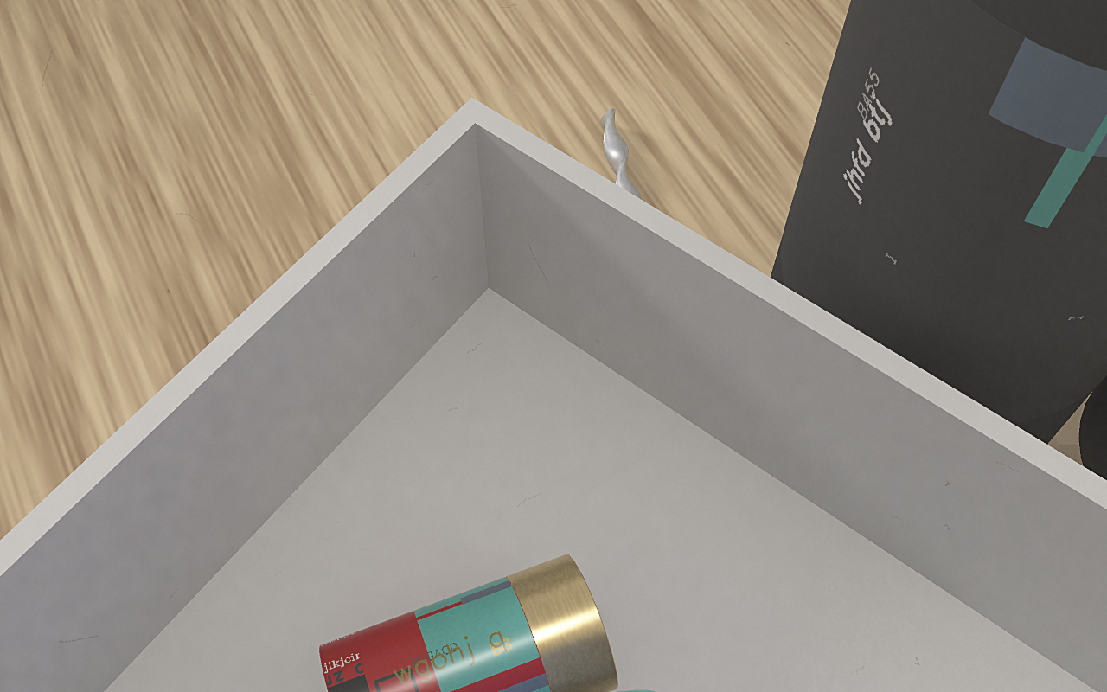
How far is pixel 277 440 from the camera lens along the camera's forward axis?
0.286m

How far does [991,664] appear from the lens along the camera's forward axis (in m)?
0.288

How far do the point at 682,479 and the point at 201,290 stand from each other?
0.151 metres

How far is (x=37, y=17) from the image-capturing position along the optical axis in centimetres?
40.0

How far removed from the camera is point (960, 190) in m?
0.216

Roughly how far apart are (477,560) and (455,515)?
14 mm

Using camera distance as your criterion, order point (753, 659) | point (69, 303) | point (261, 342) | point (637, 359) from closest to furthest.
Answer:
point (261, 342), point (753, 659), point (637, 359), point (69, 303)

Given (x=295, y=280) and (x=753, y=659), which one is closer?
(x=295, y=280)

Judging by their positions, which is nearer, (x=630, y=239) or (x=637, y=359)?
(x=630, y=239)

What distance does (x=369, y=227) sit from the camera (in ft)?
0.874

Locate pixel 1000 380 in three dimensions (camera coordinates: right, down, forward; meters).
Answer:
(0.098, 0.008, 0.259)

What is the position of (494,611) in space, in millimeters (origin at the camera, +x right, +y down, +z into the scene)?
(-13, 59, 261)

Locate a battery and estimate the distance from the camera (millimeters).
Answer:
[484, 641], 257 millimeters

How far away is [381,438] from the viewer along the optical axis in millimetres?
318

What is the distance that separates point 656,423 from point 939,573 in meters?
0.082

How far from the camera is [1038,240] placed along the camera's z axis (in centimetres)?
21.6

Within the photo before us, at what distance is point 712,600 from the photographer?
0.970ft

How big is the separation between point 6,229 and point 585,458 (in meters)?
0.190
